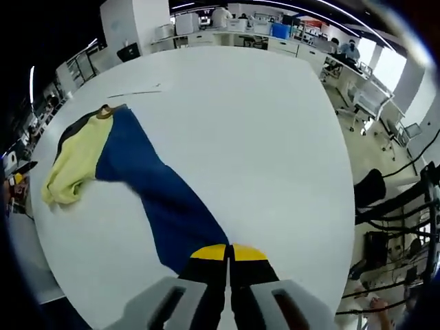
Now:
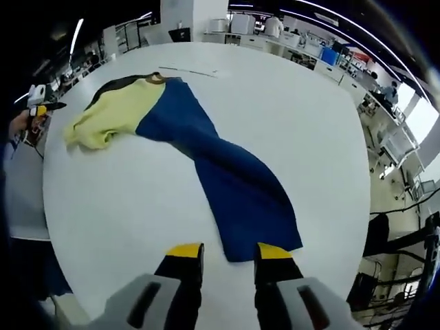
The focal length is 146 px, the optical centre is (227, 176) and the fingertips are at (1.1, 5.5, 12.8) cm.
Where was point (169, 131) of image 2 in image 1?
[120, 170]
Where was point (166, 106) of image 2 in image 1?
[115, 142]
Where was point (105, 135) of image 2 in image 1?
[73, 189]
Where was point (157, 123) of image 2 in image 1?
[110, 164]
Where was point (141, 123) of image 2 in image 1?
[98, 167]
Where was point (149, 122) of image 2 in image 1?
[104, 165]
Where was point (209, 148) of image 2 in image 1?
[149, 179]
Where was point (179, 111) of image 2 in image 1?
[125, 145]
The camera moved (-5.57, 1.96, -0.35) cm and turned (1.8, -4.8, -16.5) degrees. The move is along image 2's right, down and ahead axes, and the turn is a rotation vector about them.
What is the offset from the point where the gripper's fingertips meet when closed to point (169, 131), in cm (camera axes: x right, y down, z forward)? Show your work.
In image 1: (120, 170)
Lens distortion: too large to triangulate
Depth by eye ≈ 20.4 cm
Right of the camera ≈ -8.9 cm
Down from the camera ≈ -6.9 cm
From the fingertips = (right, down, depth) - fingertips = (-8.9, -6.9, 20.4) - (1.1, 5.5, 12.8) = (-10.0, -12.4, 7.6) cm
Between the fingers? no
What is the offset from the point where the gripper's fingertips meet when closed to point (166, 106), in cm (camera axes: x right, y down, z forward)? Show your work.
In image 1: (115, 142)
Lens distortion: too large to triangulate
Depth by eye ≈ 23.9 cm
Right of the camera ≈ -11.6 cm
Down from the camera ≈ -13.6 cm
From the fingertips = (right, down, depth) - fingertips = (-11.6, -13.6, 23.9) - (1.1, 5.5, 12.8) = (-12.7, -19.1, 11.1) cm
Between the fingers? no
